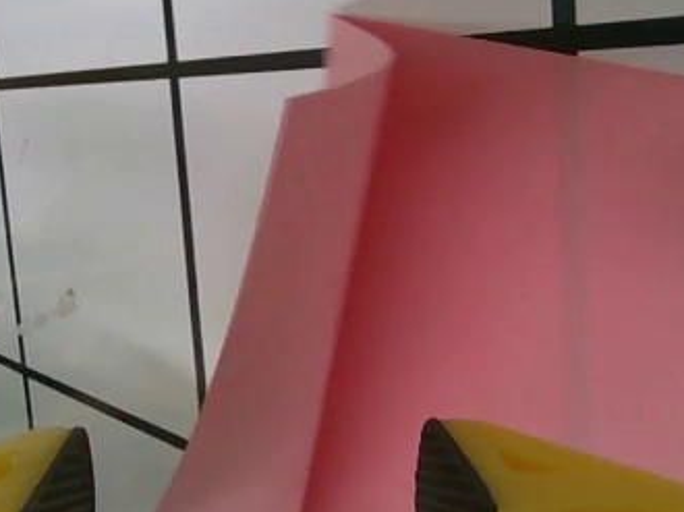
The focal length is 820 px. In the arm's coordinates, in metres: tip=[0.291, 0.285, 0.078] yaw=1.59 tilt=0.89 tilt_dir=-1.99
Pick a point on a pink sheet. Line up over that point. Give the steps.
Pink sheet: at (614, 260)
Spot straight below the gripper: (550, 330)
Gap right in the image ≈ 0.010 m
Gap up in the image ≈ 0.014 m
Image right, in the arm's axes = (cos(yaw), sin(yaw)) = (cos(1.59), sin(1.59)) = (-0.019, 1.000)
Image up, in the arm's axes = (-sin(yaw), cos(yaw)) = (-1.000, -0.019)
Move = gap right · image right + gap up · image up = 0.010 · (-0.019, 1.000) + 0.014 · (-1.000, -0.019) = (-0.014, 0.010) m
New position = tip + move = (0.291, 0.285) + (-0.014, 0.010) = (0.277, 0.295) m
Length of the move = √((-0.014)² + 0.010²) = 0.017 m
Lined up before the move (within 0.02 m)? 0.017 < 0.02, so yes
